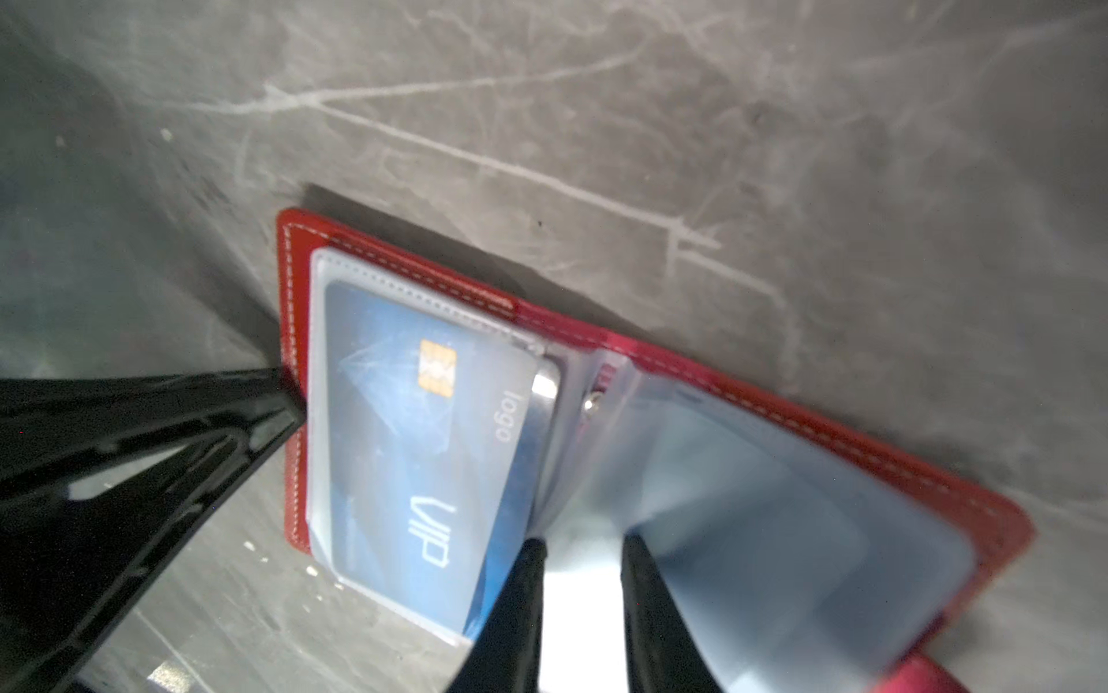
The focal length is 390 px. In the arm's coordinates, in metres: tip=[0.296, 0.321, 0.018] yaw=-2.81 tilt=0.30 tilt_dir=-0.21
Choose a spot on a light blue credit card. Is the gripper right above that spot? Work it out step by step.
Light blue credit card: pixel (408, 431)
Where the gripper would land: (574, 554)
Offset right in the picture ≈ -0.042 m
Offset up in the picture ≈ 0.027 m
Picture right, in the arm's axes = (cos(yaw), sin(yaw)) = (cos(-2.81), sin(-2.81)) = (-0.946, -0.326)
Picture up, in the arm's axes = (-sin(yaw), cos(yaw)) = (0.326, -0.946)
Move = offset right × picture right + offset up × picture up = -0.042 × (-0.946, -0.326) + 0.027 × (0.326, -0.946) = (0.049, -0.012) m
New position = tip + move = (0.296, 0.321) + (0.049, -0.012) = (0.345, 0.309) m
Length of the move = √(0.049² + (-0.012)²) = 0.050 m
Lined up (within 0.02 m)? 0.050 ≥ 0.02, so no
